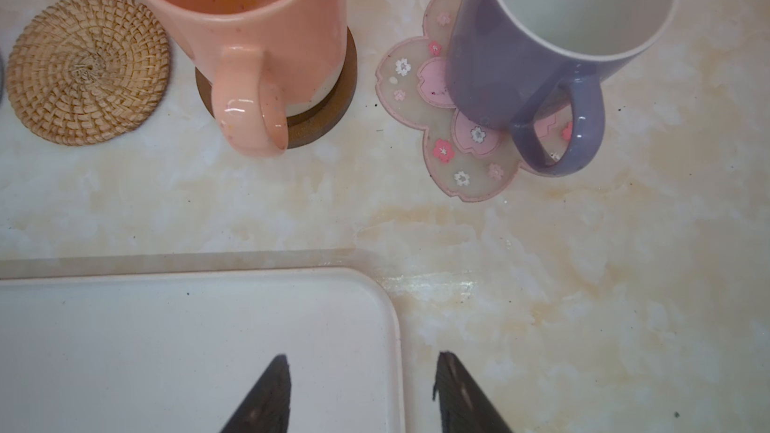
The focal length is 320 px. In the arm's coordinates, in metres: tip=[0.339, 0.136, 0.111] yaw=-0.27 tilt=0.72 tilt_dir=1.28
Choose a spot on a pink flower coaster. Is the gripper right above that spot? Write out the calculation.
Pink flower coaster: pixel (410, 69)
Spot straight below the gripper: (359, 330)
Error right in the picture ≈ 0.035 m
Error up in the picture ≈ 0.164 m
Picture right, in the arm's axes = (cos(yaw), sin(yaw)) = (cos(-0.27), sin(-0.27)) = (0.964, -0.267)
Picture up, in the arm's axes = (-sin(yaw), cos(yaw)) = (0.267, 0.964)
Move = error right · picture right + error up · picture up = 0.035 · (0.964, -0.267) + 0.164 · (0.267, 0.964) = (0.078, 0.149) m
Target = tip + move = (0.339, 0.136) + (0.078, 0.149) = (0.417, 0.285) m
Distance to move = √(0.078² + 0.149²) = 0.168 m
Lined up (within 0.02 m)? 0.168 ≥ 0.02, so no
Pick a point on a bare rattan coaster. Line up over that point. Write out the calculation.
Bare rattan coaster: pixel (89, 69)
Spot straight below the gripper: (359, 330)
Error right in the picture ≈ -0.189 m
Error up in the picture ≈ 0.158 m
Picture right, in the arm's axes = (cos(yaw), sin(yaw)) = (cos(-0.27), sin(-0.27)) = (0.964, -0.267)
Picture up, in the arm's axes = (-sin(yaw), cos(yaw)) = (0.267, 0.964)
Move = error right · picture right + error up · picture up = -0.189 · (0.964, -0.267) + 0.158 · (0.267, 0.964) = (-0.140, 0.203) m
Target = tip + move = (0.339, 0.136) + (-0.140, 0.203) = (0.199, 0.339) m
Distance to move = √((-0.140)² + 0.203²) = 0.247 m
Lined up before moving (within 0.02 m)? 0.247 ≥ 0.02, so no
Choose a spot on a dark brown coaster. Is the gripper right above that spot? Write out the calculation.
Dark brown coaster: pixel (322, 123)
Spot straight below the gripper: (359, 330)
Error right in the picture ≈ -0.025 m
Error up in the picture ≈ 0.120 m
Picture right, in the arm's axes = (cos(yaw), sin(yaw)) = (cos(-0.27), sin(-0.27)) = (0.964, -0.267)
Picture up, in the arm's axes = (-sin(yaw), cos(yaw)) = (0.267, 0.964)
Move = error right · picture right + error up · picture up = -0.025 · (0.964, -0.267) + 0.120 · (0.267, 0.964) = (0.008, 0.122) m
Target = tip + move = (0.339, 0.136) + (0.008, 0.122) = (0.347, 0.258) m
Distance to move = √(0.008² + 0.122²) = 0.122 m
Lined up (within 0.02 m)? 0.122 ≥ 0.02, so no
